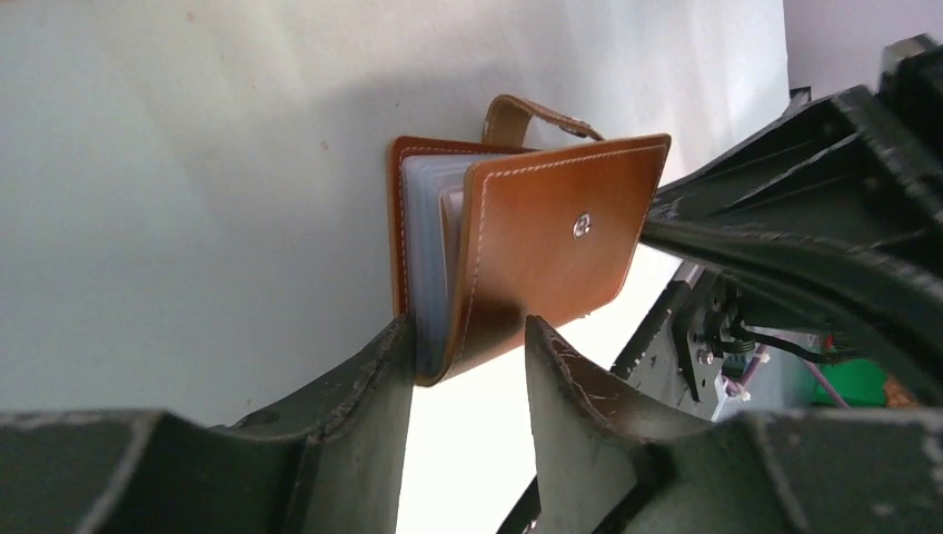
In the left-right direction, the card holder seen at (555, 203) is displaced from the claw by 25 mm right.
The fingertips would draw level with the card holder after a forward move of 18 mm.
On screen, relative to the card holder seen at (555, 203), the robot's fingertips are lower.
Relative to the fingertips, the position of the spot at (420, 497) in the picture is lower.
